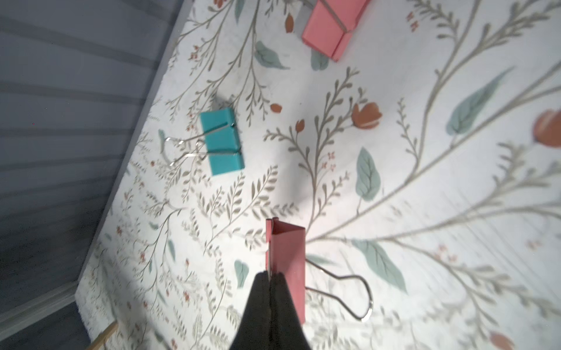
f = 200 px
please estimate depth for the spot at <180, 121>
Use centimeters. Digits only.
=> 20.8
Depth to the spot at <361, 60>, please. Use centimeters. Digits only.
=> 11.5
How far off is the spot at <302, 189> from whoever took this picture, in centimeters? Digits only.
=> 14.7
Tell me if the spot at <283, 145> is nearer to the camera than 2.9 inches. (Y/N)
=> N
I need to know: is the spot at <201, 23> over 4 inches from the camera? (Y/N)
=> Y
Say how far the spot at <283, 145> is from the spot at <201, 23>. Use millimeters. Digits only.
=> 126
